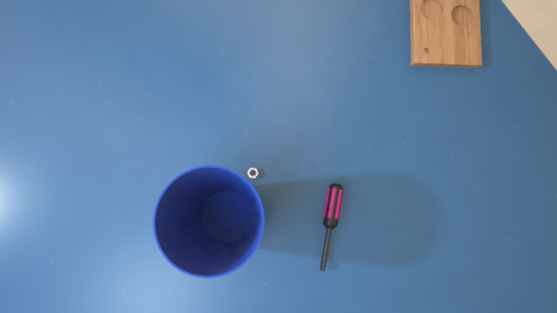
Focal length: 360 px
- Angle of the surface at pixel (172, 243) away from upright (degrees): 5°
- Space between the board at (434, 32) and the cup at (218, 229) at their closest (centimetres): 21.3 cm
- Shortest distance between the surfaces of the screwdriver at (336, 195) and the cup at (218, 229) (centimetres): 6.4 cm
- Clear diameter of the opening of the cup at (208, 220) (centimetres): 7.5 cm
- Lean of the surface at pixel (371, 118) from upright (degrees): 90°
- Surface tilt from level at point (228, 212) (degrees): 0°
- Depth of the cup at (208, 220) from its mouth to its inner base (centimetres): 10.0 cm
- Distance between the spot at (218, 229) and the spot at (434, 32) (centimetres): 29.6 cm
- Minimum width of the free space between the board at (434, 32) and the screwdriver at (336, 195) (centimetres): 14.6 cm
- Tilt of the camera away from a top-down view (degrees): 8°
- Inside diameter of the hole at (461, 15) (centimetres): 2.3 cm
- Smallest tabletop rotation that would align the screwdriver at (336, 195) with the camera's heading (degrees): 8°
